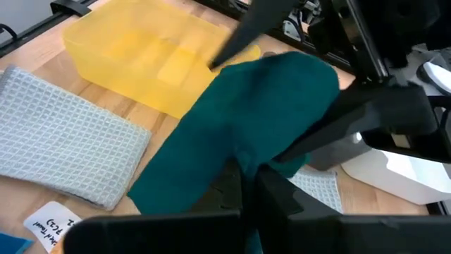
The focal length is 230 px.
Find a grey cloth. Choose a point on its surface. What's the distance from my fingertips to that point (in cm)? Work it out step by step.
Where the fingertips would meet: at (248, 167), depth ≈ 10.9 cm
Grey cloth: at (72, 147), depth ≈ 25.0 cm
Forward = object depth − fingertip depth = 25.0 − 10.9 = 14.1 cm
Right of the fingertips ≈ -18.1 cm
Down from the fingertips ≈ 0.2 cm
Distance = √(forward² + right² + down²) = √(14.1² + (-18.1)² + 0.2²) = 22.9 cm
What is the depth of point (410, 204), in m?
0.400
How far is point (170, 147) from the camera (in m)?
0.118
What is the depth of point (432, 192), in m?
0.363
